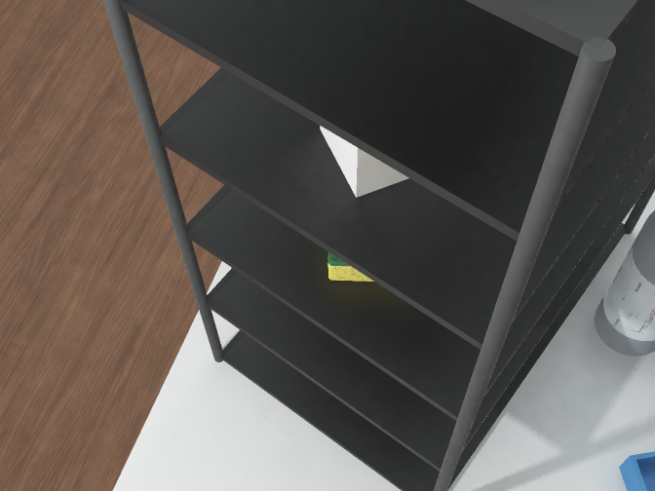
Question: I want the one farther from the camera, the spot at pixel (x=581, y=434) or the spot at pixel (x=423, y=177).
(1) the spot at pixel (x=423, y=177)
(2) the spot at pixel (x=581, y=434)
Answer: 2

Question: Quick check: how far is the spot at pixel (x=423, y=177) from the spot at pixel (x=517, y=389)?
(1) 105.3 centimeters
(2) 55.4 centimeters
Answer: 2

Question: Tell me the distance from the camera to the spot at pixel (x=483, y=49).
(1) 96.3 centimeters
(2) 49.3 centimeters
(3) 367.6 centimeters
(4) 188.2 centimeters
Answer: 2

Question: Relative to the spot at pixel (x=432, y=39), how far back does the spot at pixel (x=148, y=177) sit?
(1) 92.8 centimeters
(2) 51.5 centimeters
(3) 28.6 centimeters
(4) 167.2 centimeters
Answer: 4

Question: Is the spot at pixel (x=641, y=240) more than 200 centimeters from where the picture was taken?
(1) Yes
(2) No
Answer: 2

